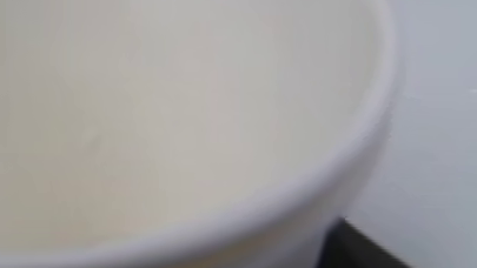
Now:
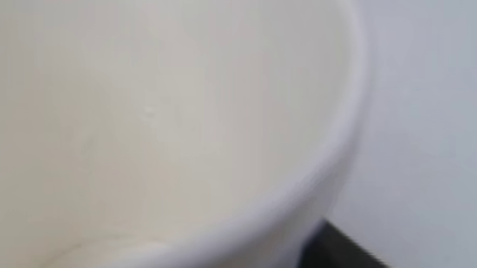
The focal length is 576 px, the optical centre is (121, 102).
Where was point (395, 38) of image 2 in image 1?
[463, 29]
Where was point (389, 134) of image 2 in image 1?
[461, 139]
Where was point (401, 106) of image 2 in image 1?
[473, 106]
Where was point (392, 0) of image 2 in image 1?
out of view
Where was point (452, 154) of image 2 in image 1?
out of view
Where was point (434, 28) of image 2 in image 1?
out of view
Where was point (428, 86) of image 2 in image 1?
out of view
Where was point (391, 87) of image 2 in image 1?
[461, 85]
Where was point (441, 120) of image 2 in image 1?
out of view
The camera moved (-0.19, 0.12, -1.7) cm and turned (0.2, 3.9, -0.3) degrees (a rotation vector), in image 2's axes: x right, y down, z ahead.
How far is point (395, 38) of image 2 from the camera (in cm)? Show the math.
Same point in image 1: (463, 29)
Lens distortion: small
With the camera's turn undone = (463, 29) rotated by (-0.2, -3.9, 0.3) degrees = (412, 35)
Shift in x = 412 − 395 = 17 px
Pixels from centre = 412 − 121 = 291 px
Depth = (focal length × move right − pixels from centre × move ahead) ÷ shift = (576 × (-0.19) − 291 × (-1.7)) ÷ 17 = (-109.44 − (-494.7)) ÷ 17 = 385.26 ÷ 17 = 22.7 cm
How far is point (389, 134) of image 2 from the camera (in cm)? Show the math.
Same point in image 1: (461, 139)
Lens distortion: small
With the camera's turn undone = (461, 139) rotated by (-0.2, -3.9, 0.3) degrees = (410, 141)
Shift in x = 410 − 389 = 21 px
Pixels from centre = 410 − 121 = 289 px
Depth = (focal length × move right − pixels from centre × move ahead) ÷ shift = (576 × (-0.19) − 289 × (-1.7)) ÷ 21 = (-109.44 − (-491.3)) ÷ 21 = 381.86 ÷ 21 = 18.2 cm
